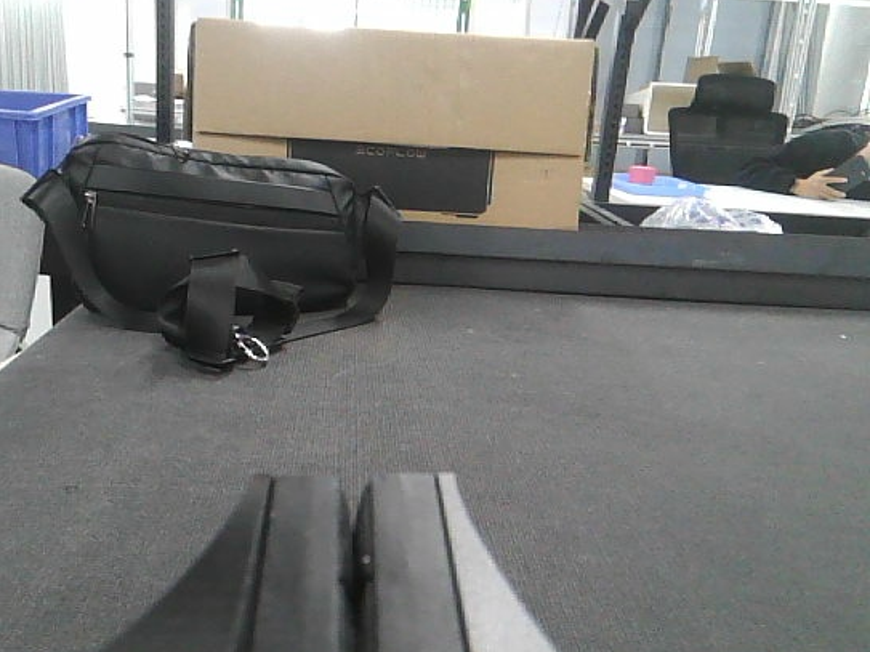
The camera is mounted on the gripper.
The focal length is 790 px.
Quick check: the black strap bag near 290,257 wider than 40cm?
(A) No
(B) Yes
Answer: A
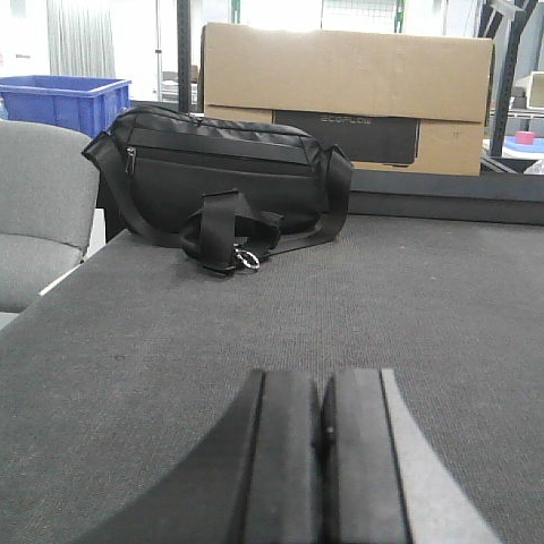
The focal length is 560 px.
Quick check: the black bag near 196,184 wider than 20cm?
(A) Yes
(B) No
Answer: A
